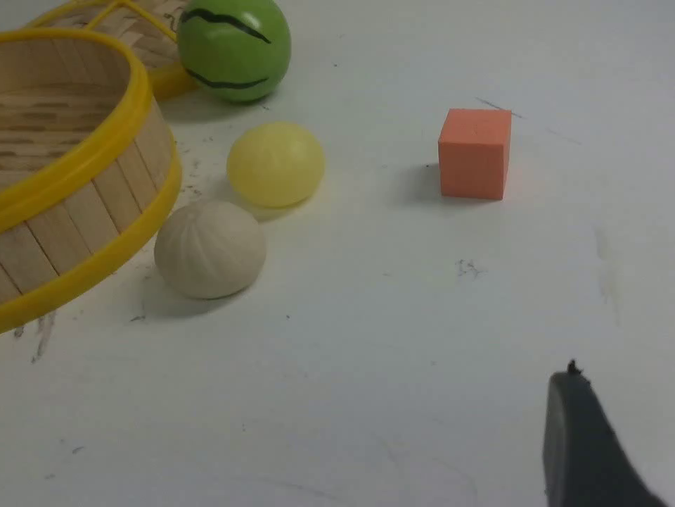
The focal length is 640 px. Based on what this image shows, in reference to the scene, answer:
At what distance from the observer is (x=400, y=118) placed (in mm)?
418

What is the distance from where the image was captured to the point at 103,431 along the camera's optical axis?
27.2 cm

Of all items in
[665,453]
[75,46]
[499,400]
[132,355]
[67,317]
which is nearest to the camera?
[665,453]

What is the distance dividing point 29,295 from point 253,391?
5.06 inches

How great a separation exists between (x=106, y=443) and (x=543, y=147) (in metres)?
0.28

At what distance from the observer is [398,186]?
14.37 inches

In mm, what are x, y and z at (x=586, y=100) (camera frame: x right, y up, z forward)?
(160, 99, 402)

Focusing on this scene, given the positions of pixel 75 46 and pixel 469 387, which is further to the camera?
pixel 75 46

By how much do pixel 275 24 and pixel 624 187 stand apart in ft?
0.81

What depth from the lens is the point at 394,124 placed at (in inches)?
16.32

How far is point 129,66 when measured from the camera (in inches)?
14.98

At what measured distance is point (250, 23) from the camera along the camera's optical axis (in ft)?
1.37

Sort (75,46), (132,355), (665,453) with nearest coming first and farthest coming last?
(665,453), (132,355), (75,46)

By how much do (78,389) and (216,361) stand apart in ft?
0.20

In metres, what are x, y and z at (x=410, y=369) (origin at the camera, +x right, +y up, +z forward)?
(0.031, -0.049, 0.270)

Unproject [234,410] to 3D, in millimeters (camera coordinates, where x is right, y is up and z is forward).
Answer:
(-43, -65, 269)

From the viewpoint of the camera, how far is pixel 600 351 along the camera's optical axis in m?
0.26

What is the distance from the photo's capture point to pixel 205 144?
0.43 meters

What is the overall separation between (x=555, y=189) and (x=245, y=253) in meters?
0.17

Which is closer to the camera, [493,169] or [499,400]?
[499,400]

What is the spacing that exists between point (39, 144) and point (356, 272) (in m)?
0.22

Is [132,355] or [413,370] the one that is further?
[132,355]

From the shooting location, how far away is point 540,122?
1.285ft
